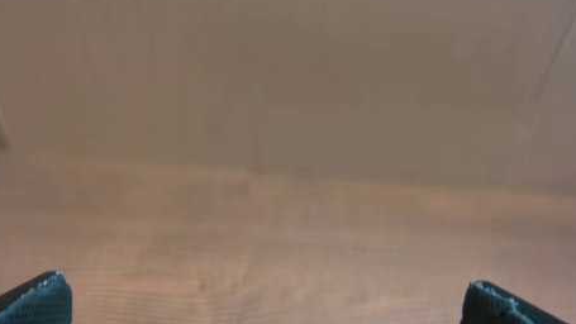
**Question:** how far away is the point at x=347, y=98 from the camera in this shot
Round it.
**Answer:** The point at x=347, y=98 sits about 60 centimetres away.

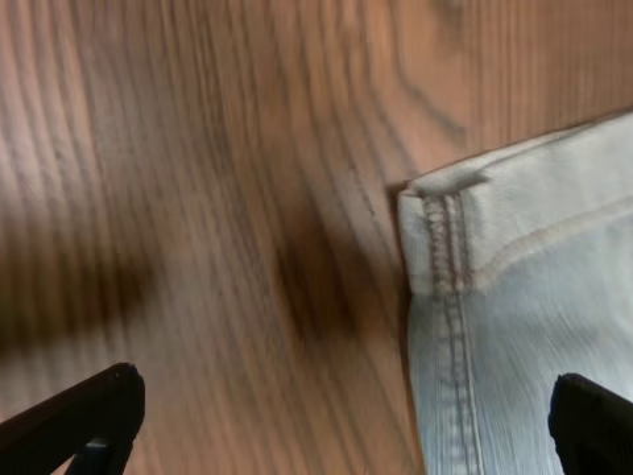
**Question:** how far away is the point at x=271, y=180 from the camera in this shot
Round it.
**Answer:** The point at x=271, y=180 sits about 14 centimetres away.

